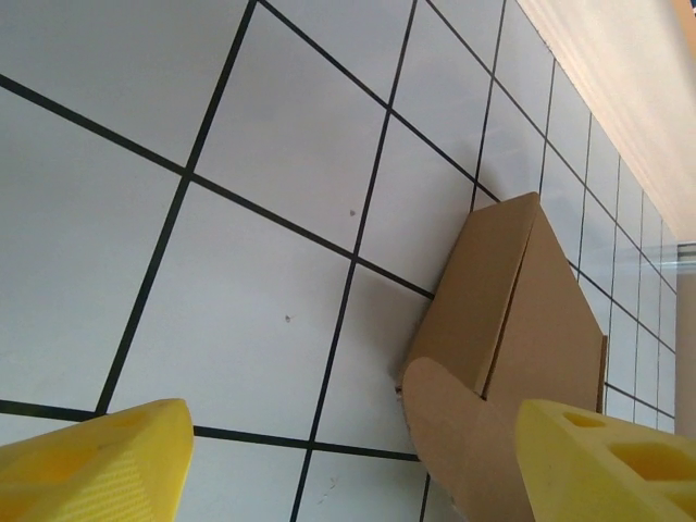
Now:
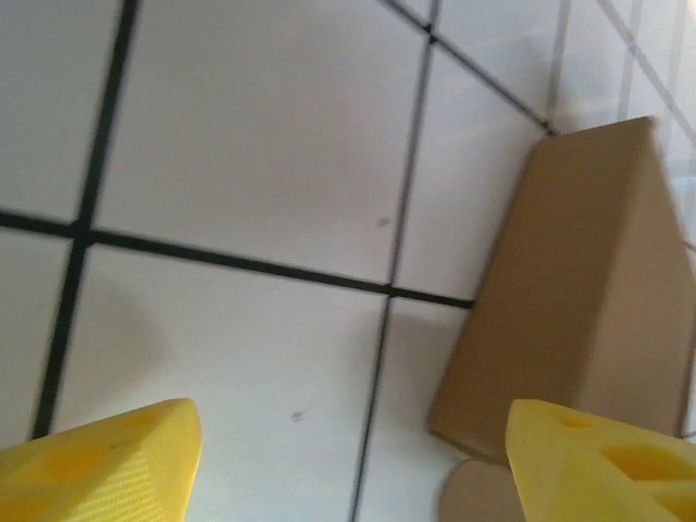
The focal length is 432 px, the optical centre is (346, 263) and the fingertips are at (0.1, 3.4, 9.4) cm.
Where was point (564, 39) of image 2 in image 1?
[486, 125]
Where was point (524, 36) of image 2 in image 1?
[455, 122]
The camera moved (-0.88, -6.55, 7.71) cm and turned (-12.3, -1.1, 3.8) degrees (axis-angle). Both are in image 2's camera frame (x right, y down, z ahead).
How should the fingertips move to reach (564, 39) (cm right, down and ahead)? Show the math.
In image 1: (486, 125)
Lens distortion: small
With the camera's turn undone = (486, 125) rotated by (12.3, 1.1, -3.8) degrees = (496, 1)
Shift in x = 496 − 564 = -68 px
Pixels from centre = 496 − 346 = 150 px
Depth = (focal length × move right − pixels from centre × move ahead) ÷ shift = (432 × (-0.88) − 150 × 7.71) ÷ (-68) = (-380.16 − 1156.5) ÷ (-68) = -1536.66 ÷ (-68) = 22.6 cm
Right of the camera ≈ 11.6 cm
Down from the camera ≈ -11.9 cm
Offset = (right, down, depth) − fingertips = (11.6, -11.9, 22.6) − (0.1, 3.4, 9.4) = (11.5, -15.3, 13.2) cm
Would the fingertips close on that exact spot? no
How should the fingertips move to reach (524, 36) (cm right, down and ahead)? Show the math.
In image 1: (455, 122)
Lens distortion: small
With the camera's turn undone = (455, 122) rotated by (12.3, 1.1, -3.8) degrees = (462, 0)
Shift in x = 462 − 524 = -62 px
Pixels from centre = 462 − 346 = 116 px
Depth = (focal length × move right − pixels from centre × move ahead) ÷ shift = (432 × (-0.88) − 116 × 7.71) ÷ (-62) = (-380.16 − 894.36) ÷ (-62) = -1274.52 ÷ (-62) = 20.6 cm
Right of the camera ≈ 8.6 cm
Down from the camera ≈ -11.0 cm
Offset = (right, down, depth) − fingertips = (8.6, -11.0, 20.6) − (0.1, 3.4, 9.4) = (8.5, -14.4, 11.2) cm
Would the fingertips close on that exact spot? no
